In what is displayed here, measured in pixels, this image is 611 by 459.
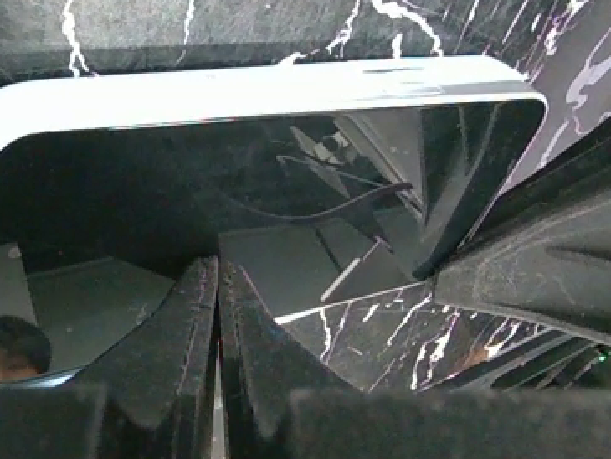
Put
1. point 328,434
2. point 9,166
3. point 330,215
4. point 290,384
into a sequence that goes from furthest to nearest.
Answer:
point 330,215, point 9,166, point 290,384, point 328,434

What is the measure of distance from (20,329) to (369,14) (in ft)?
0.334

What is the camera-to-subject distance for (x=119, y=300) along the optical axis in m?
0.142

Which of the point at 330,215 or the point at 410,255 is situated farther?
the point at 410,255

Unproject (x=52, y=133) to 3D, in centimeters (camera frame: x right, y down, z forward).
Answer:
(-4.1, -1.6, 10.2)

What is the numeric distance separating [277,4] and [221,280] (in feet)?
0.183

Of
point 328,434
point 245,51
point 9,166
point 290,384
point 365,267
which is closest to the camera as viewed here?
point 328,434

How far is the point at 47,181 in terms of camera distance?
10.9 cm

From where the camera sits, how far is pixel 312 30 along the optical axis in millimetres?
140

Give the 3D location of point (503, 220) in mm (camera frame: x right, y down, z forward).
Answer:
(60, -3, 210)

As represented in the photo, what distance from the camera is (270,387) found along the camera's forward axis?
78 millimetres

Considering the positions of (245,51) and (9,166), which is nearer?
(9,166)

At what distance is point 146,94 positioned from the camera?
0.373 feet

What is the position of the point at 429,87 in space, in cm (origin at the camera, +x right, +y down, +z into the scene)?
(2.8, -3.2, 15.2)

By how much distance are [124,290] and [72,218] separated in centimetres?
2.8

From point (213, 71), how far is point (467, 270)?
0.374 ft

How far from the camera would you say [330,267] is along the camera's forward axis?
0.595ft

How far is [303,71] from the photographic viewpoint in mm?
139

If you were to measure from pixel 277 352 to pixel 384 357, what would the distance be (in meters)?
0.203

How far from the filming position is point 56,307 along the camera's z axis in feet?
0.437

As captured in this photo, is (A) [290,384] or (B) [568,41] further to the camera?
(B) [568,41]

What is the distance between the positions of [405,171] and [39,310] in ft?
0.301

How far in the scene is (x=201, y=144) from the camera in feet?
0.399
